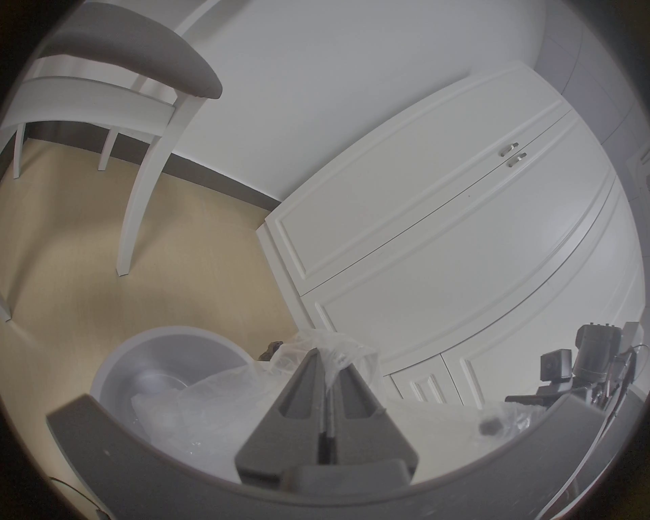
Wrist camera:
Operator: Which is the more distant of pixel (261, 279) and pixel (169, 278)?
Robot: pixel (261, 279)
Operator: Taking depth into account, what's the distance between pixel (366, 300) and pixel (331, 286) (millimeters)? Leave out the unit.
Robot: 131
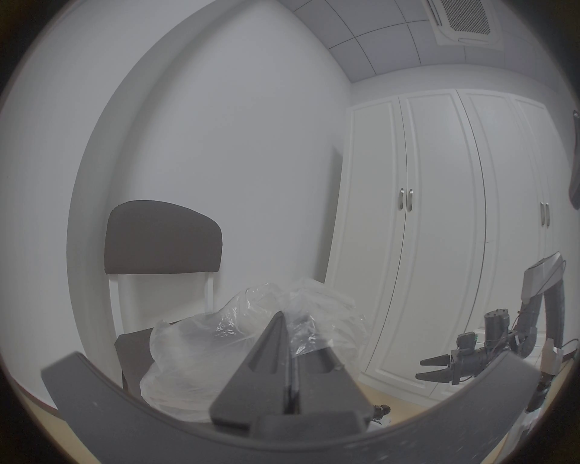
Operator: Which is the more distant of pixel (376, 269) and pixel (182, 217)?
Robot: pixel (376, 269)
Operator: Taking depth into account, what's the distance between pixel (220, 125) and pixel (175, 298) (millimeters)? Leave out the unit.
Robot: 771
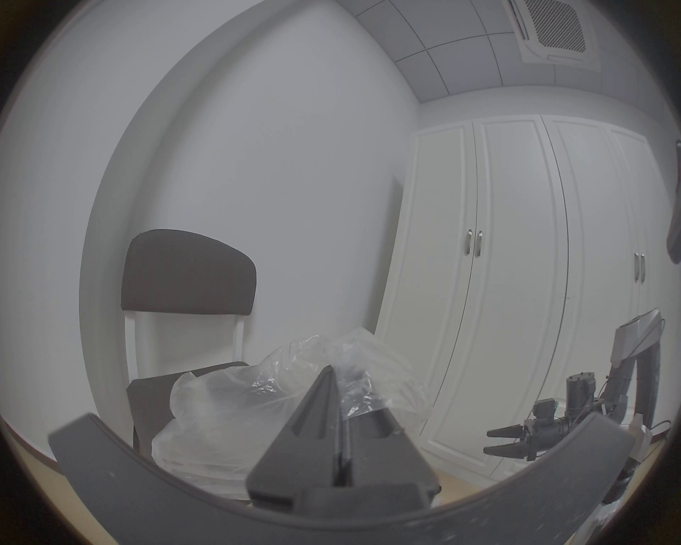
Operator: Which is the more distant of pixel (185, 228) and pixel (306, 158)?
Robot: pixel (306, 158)
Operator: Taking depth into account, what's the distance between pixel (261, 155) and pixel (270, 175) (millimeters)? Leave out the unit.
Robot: 86
